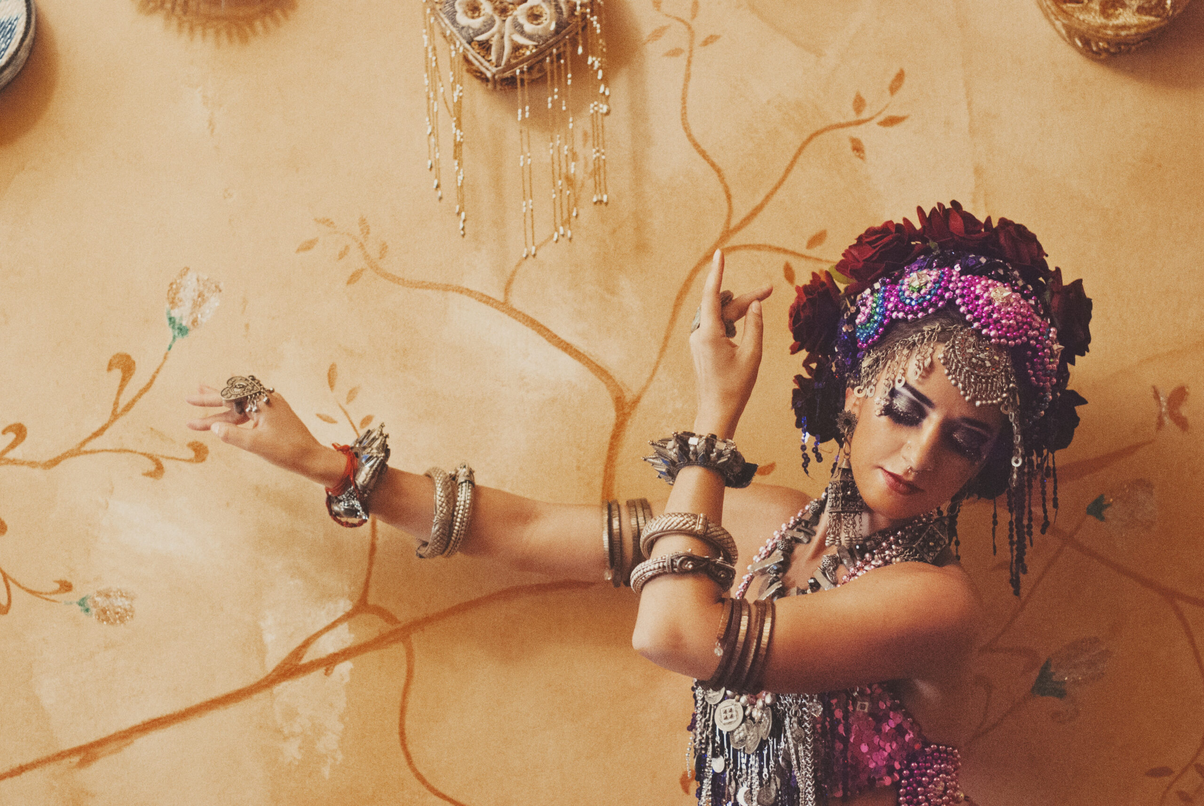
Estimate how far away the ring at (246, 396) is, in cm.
228.0
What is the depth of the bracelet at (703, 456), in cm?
222.0
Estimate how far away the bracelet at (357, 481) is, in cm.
231.0
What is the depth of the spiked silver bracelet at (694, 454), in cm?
222.0
